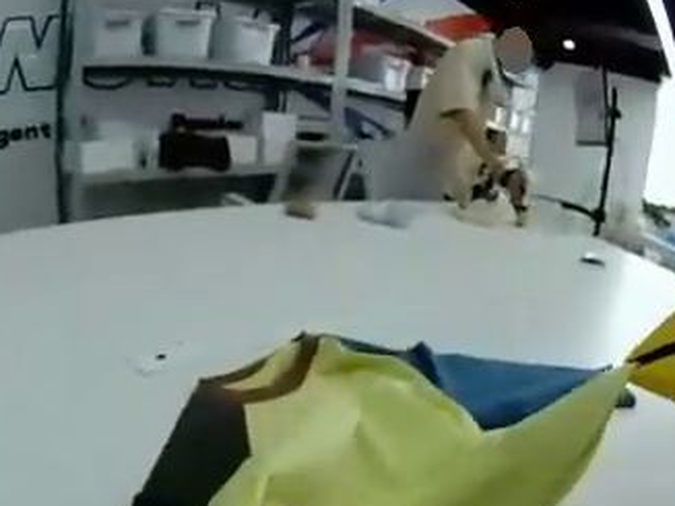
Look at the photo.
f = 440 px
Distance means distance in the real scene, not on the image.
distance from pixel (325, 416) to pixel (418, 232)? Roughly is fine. 82 centimeters.
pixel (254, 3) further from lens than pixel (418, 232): Yes.
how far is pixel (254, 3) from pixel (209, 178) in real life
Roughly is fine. 129 centimeters.
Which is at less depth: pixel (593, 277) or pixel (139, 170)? Pixel (593, 277).
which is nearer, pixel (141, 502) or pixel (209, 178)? Pixel (141, 502).
